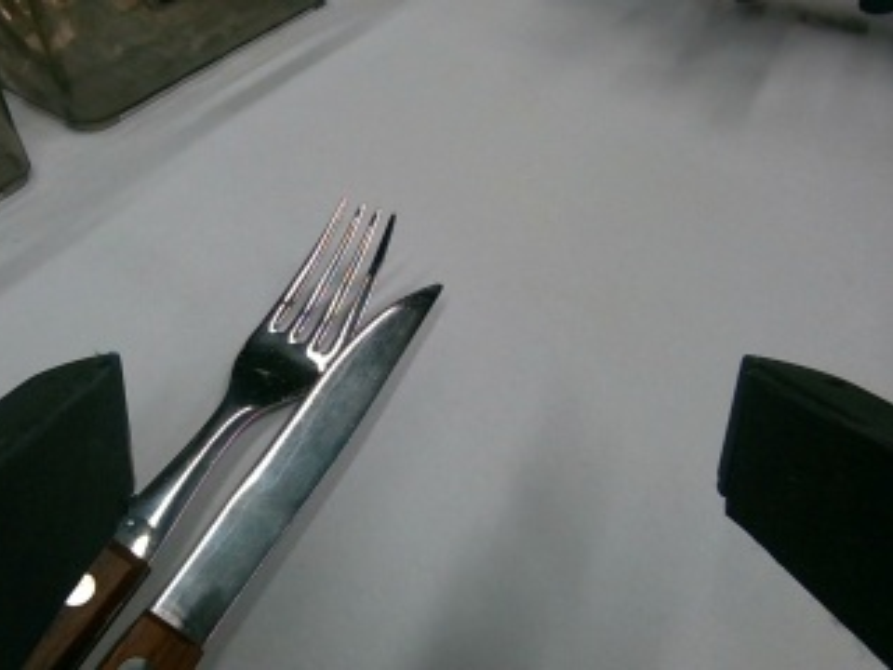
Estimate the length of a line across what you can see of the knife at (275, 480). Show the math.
Physical span ≈ 1.4 cm
Edges: (254, 464), (303, 502)
Span in pixels = √((303 − 254)² + (502 − 464)²) = 62 px
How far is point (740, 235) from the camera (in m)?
0.209
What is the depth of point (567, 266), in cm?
19.1
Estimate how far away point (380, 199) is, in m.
0.203
